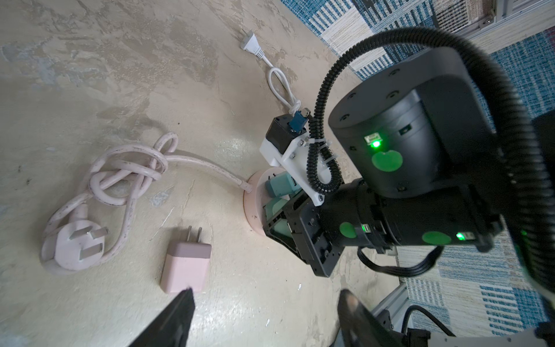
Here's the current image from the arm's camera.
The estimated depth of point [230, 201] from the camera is 0.277 m.
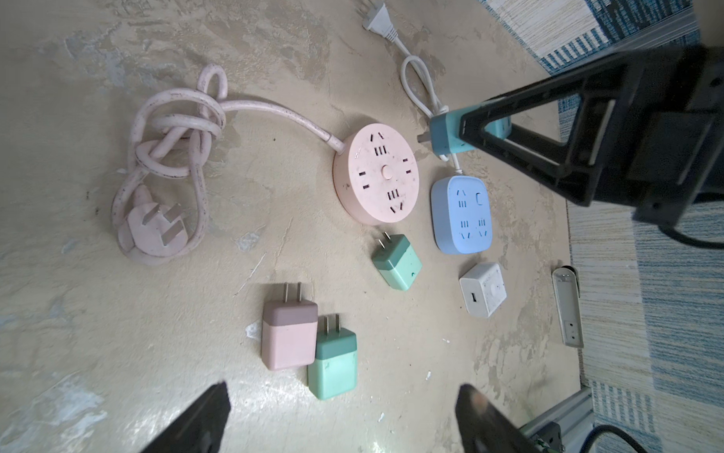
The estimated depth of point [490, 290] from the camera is 0.378 m.
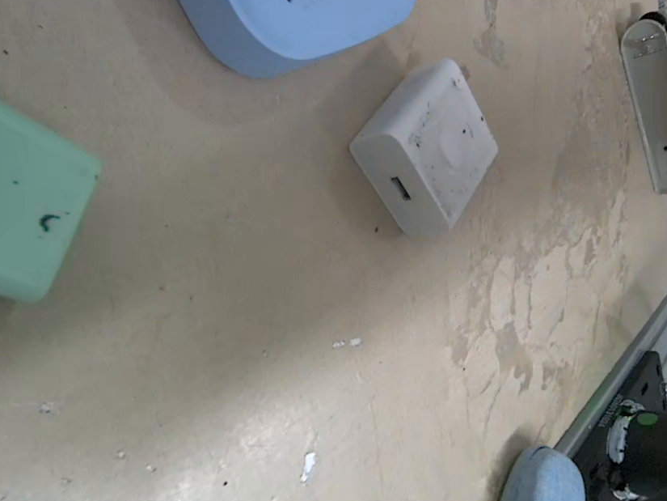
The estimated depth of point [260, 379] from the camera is 0.216 m.
